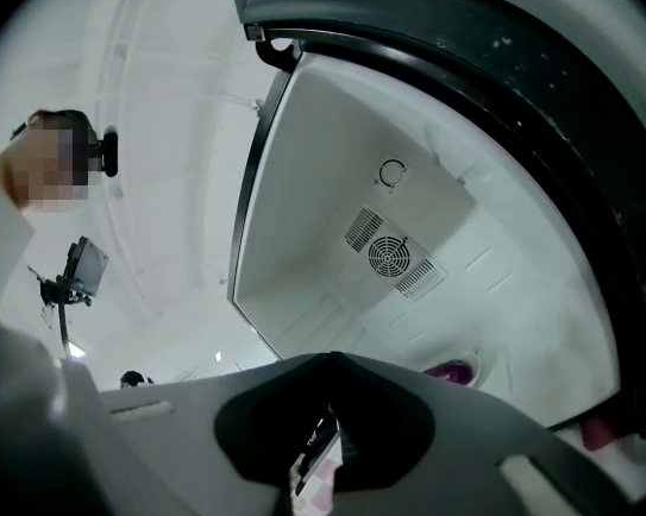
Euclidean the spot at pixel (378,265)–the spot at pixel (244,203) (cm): 28.4
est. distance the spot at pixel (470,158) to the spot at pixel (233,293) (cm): 39.4
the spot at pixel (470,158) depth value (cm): 9.7
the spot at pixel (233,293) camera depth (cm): 33.4
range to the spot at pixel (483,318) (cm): 26.2
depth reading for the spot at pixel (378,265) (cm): 37.5
